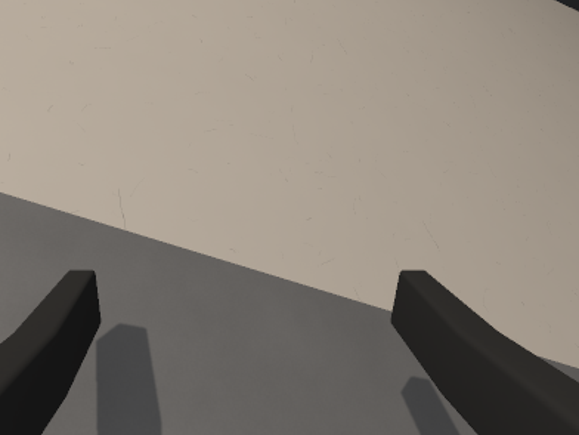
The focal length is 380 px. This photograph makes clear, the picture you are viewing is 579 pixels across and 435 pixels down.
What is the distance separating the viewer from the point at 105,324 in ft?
0.398

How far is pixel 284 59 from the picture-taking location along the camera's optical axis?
0.890ft

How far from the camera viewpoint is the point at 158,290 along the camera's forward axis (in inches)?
5.40

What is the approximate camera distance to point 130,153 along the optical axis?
6.48 inches

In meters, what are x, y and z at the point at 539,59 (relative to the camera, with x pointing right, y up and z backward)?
(0.317, 0.204, -0.567)

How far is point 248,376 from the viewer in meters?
0.138

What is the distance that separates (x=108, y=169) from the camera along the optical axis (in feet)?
0.506

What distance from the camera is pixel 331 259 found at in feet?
0.623

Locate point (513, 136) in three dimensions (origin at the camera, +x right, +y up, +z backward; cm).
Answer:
(19.1, 7.0, -37.9)

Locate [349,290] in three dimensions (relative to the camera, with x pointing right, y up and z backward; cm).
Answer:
(2.6, -3.4, -18.5)

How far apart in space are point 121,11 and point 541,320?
30.1cm

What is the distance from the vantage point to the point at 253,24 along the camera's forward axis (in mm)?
279

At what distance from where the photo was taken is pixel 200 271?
15.0cm
